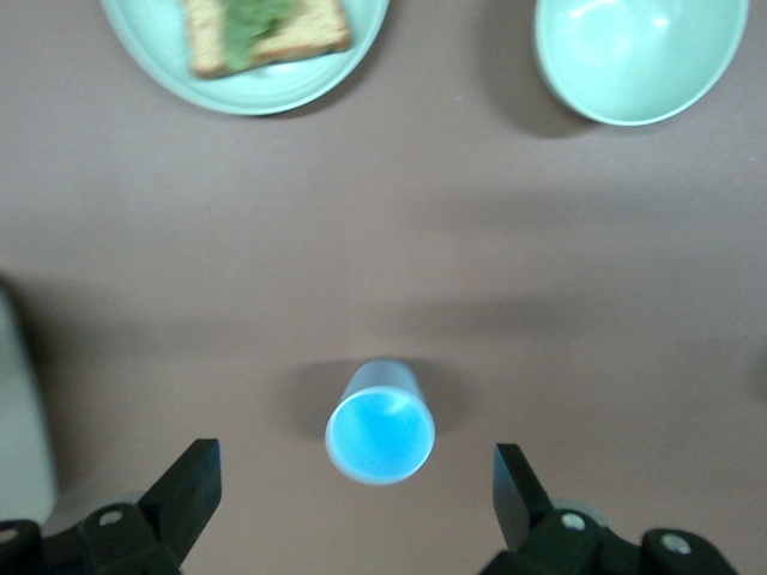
> Is the gripper's aim off the cup by no more than 4 centimetres?
1: Yes
2: No
2
> How far to go forward till I'm level with the cup?
1: 11.9 centimetres
2: 22.9 centimetres
3: 44.3 centimetres
4: 85.5 centimetres
2
